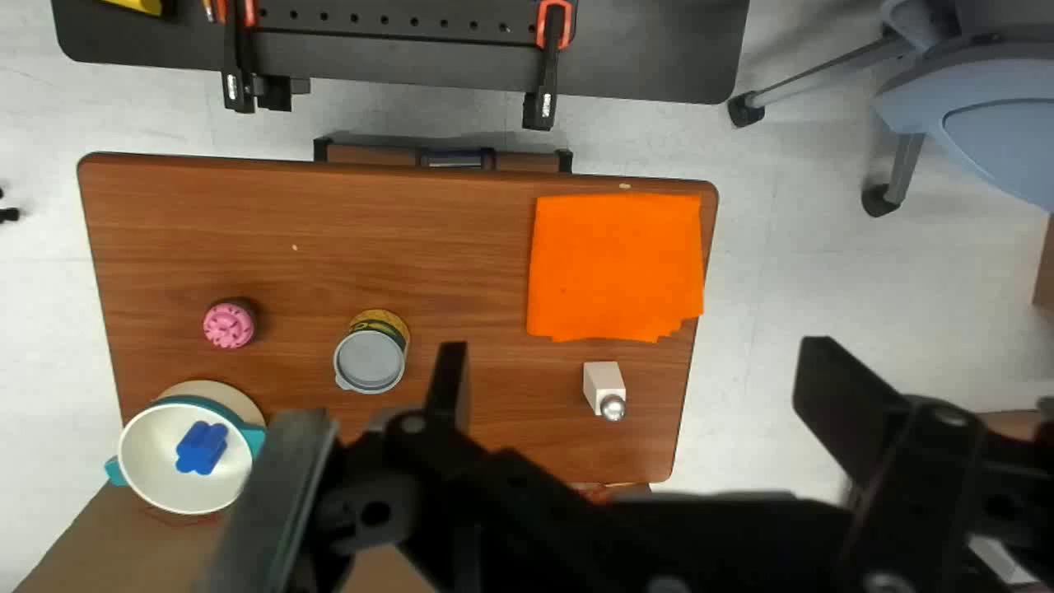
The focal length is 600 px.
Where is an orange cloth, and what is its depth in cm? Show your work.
Location: (616, 252)
Edges: (531, 266), (702, 268)
Size in pixels = sqrt((702 - 531)**2 + (268 - 266)**2) = 171 px
True size ~ 17.4 cm
Distance from the camera = focal length * true size / size in pixels = 600 * 17.4 / 171 = 61.1 cm
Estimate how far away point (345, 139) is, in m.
1.211
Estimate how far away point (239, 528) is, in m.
0.085
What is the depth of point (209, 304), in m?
0.588
